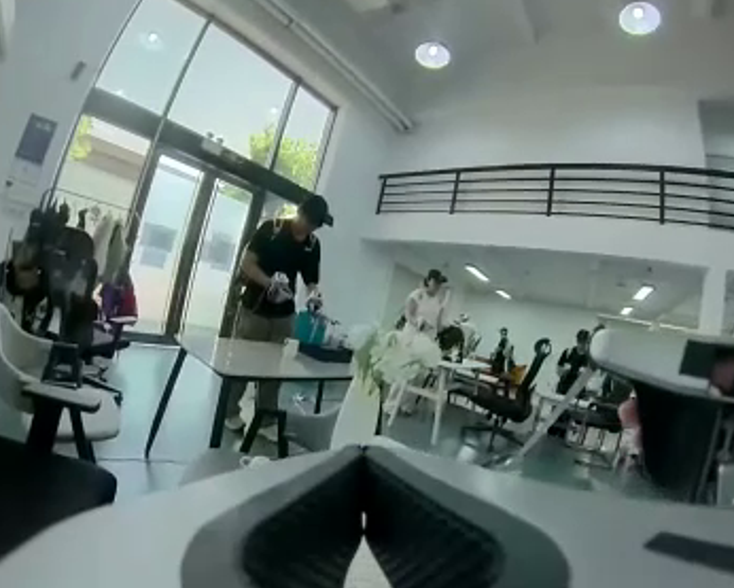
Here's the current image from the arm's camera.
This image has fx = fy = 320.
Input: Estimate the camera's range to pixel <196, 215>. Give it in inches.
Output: 142.9
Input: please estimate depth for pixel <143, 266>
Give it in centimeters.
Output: 324.1
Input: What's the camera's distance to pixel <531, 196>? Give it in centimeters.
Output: 402.2
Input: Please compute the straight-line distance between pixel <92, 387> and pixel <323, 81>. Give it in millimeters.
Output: 4919
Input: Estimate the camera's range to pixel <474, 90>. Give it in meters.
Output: 4.711
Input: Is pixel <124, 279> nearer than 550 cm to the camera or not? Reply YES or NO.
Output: YES
